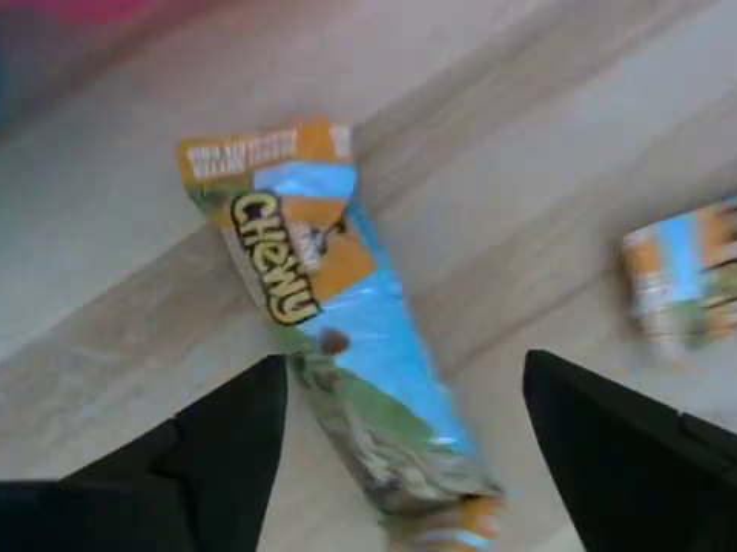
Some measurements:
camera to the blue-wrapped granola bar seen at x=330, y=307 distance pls 11.5cm.
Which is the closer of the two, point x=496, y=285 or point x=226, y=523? Point x=226, y=523.
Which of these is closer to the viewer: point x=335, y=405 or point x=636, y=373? Point x=335, y=405.
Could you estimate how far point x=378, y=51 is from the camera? 12.2cm.
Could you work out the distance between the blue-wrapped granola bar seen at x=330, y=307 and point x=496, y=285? 5.0cm.
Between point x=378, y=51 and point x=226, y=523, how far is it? 10.7cm.
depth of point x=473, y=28 12.4cm.
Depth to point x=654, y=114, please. 13.7cm.
